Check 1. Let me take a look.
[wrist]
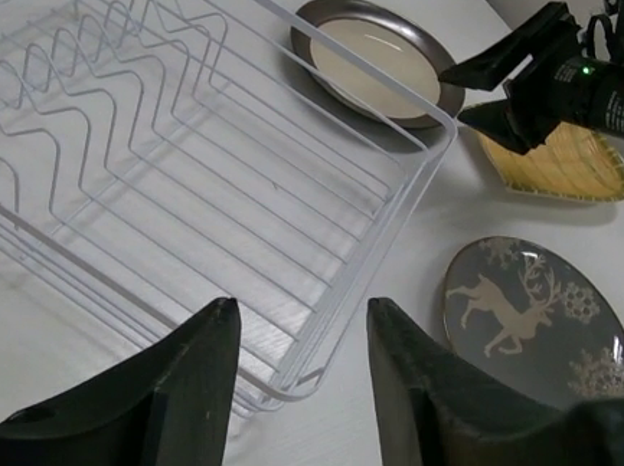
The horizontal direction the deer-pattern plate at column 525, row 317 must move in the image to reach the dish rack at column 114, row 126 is left.
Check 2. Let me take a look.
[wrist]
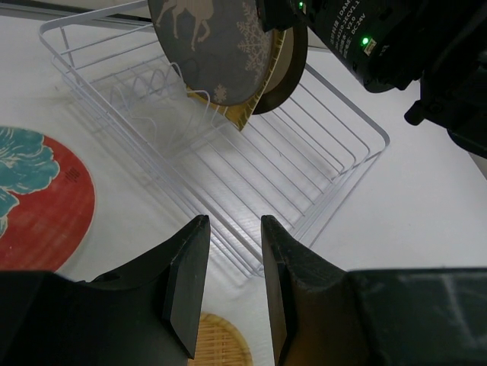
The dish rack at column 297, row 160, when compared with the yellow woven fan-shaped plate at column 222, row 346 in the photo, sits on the right.
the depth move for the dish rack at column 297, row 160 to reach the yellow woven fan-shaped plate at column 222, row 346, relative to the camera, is closer
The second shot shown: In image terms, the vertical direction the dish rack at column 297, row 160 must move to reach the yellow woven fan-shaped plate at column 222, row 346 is down.
